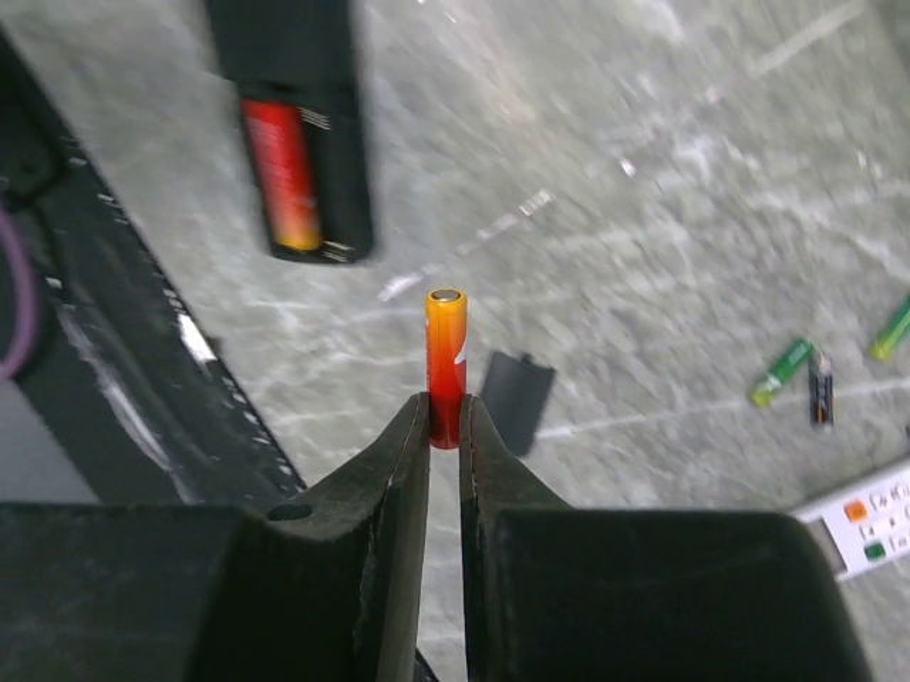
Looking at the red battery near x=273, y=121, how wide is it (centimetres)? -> about 1.4 cm
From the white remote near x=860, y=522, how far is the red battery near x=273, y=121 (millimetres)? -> about 343 mm
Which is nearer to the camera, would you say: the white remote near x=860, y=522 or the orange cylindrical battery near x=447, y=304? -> the orange cylindrical battery
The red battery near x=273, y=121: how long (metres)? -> about 0.042 m
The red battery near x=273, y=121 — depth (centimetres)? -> about 14.5 cm
